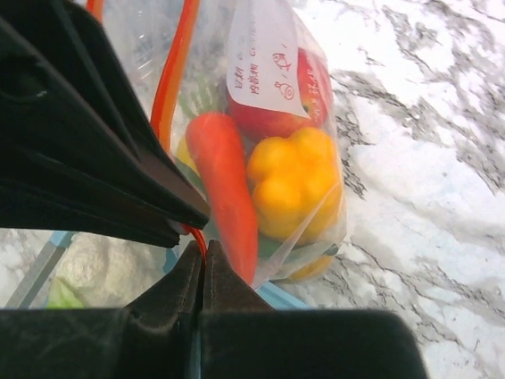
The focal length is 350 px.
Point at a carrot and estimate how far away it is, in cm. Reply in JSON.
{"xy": [224, 196], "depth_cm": 19.4}
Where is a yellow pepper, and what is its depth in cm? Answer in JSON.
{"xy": [293, 173], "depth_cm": 21.4}
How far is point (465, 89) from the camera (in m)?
0.353
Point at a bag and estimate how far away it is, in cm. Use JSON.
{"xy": [253, 129], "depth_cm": 21.7}
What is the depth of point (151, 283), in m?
0.277
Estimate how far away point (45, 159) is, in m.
0.076
